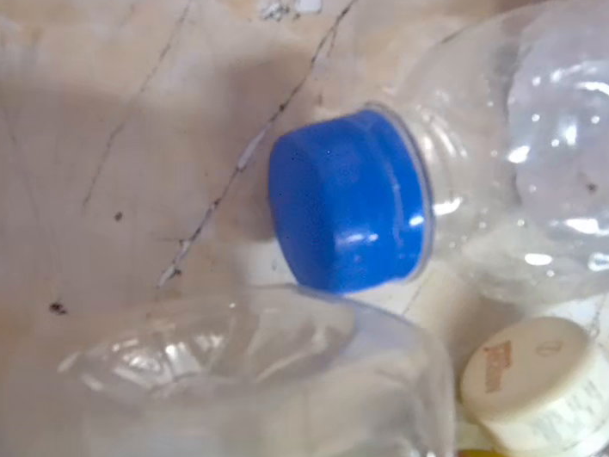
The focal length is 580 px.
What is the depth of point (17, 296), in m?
0.103
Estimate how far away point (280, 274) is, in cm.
12.5
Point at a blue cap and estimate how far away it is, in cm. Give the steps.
Location: (346, 182)
Edge pixels: (326, 121), (371, 287)
Apparent size = sqrt((371 - 326)^2 + (287 - 121)^2) = 172 px
True size: about 2.8 cm
Distance = focal length * true size / apparent size = 580 * 2.8 / 172 = 9.4 cm
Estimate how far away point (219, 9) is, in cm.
11.4
